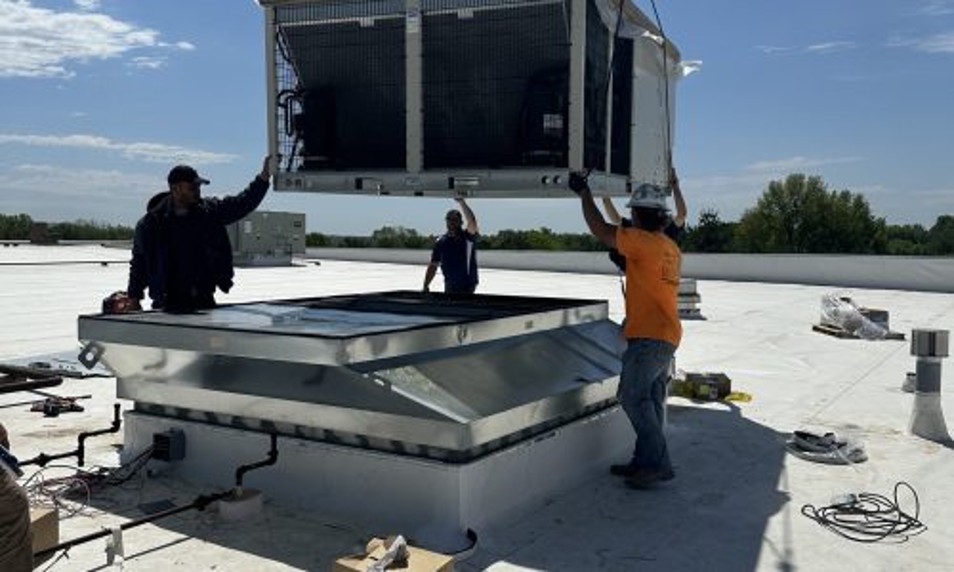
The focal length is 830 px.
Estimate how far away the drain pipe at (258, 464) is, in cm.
412.3
